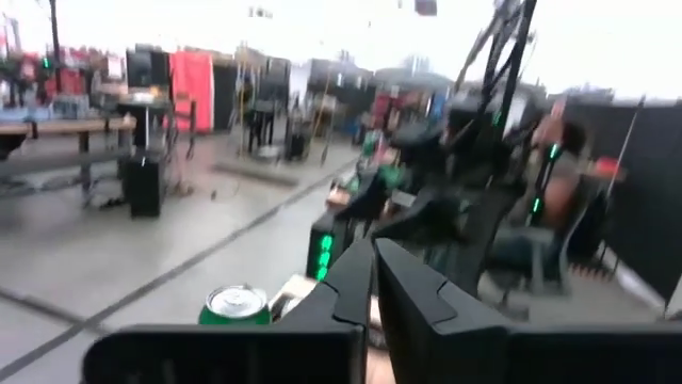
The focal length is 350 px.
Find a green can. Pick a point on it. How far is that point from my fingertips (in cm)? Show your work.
Where the fingertips would meet: pixel (375, 255), depth ~ 11.0 cm
Green can: pixel (236, 305), depth ~ 32.1 cm
Ahead = object depth - fingertip depth = 32.1 - 11.0 = 21.1 cm
Right of the fingertips ~ -11.0 cm
Down from the fingertips ~ 8.4 cm
Total distance = sqrt(ahead**2 + right**2 + down**2) = sqrt(21.1**2 + (-11.0)**2 + 8.4**2) = 25.2 cm
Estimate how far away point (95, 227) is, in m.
2.922
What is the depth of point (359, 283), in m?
0.073
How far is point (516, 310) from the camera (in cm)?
211.5
